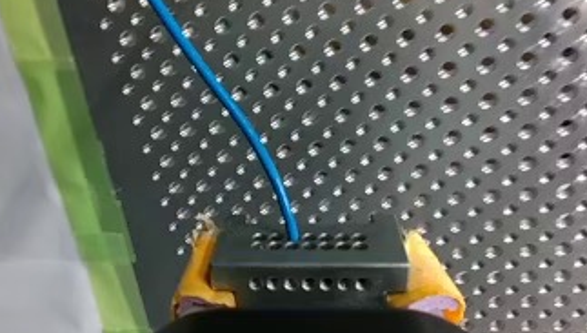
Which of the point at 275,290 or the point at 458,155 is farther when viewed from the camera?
the point at 458,155

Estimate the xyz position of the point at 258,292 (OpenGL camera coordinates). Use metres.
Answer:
(-0.008, -0.028, -0.120)

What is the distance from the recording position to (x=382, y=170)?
33.6cm

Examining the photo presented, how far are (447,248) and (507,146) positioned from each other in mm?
76

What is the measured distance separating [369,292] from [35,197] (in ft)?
1.128

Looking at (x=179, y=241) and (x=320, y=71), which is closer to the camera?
(x=320, y=71)

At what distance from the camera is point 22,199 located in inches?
15.78

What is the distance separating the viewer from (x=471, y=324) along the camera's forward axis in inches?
14.66

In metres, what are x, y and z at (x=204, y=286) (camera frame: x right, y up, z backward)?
(-0.020, -0.027, -0.121)

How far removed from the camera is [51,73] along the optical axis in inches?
13.61

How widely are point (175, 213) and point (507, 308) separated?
232 millimetres

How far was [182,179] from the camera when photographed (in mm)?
362

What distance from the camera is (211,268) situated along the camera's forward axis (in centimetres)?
12.1

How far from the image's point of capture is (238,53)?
0.316 meters

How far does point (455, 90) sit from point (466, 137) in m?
0.029

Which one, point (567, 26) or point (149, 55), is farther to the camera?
point (149, 55)

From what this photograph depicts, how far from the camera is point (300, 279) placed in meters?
0.118
